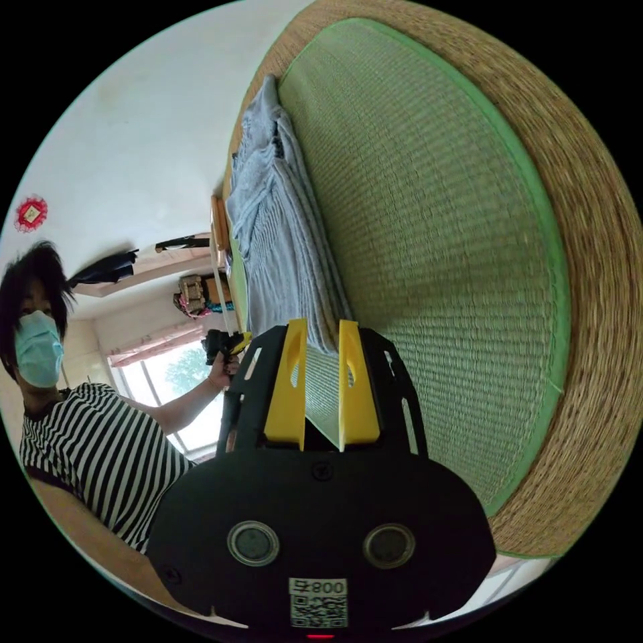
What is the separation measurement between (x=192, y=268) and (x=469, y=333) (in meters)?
2.321

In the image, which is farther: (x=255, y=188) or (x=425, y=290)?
(x=255, y=188)

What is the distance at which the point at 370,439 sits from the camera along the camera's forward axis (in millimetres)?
60

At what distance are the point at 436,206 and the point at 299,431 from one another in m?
0.131

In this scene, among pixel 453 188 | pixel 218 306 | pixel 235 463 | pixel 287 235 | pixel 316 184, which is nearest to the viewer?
pixel 235 463

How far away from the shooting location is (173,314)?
91.70 inches

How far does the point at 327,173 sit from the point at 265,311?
12.51 inches

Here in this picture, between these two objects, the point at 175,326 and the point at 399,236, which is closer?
the point at 399,236

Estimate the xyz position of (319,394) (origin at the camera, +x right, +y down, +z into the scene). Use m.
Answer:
(-0.007, 0.107, 0.294)

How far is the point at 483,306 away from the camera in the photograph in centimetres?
7.8

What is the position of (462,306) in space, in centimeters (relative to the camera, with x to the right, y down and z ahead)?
(7.9, -1.2, 8.8)

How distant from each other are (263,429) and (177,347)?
11.385ft

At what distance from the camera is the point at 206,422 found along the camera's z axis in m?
3.015

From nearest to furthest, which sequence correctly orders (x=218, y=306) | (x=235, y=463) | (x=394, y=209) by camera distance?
(x=235, y=463)
(x=394, y=209)
(x=218, y=306)

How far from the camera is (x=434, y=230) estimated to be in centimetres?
8.9

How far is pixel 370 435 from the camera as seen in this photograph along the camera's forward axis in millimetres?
61

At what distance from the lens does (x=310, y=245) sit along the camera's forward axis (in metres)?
0.166

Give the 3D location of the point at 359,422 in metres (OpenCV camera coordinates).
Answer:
(0.014, 0.036, 0.065)

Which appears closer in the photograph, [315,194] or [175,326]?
[315,194]

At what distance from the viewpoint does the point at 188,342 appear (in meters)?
2.451

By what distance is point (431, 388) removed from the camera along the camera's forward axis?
0.118 metres

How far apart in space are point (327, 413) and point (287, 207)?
291mm

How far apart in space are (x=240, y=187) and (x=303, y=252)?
0.351 m
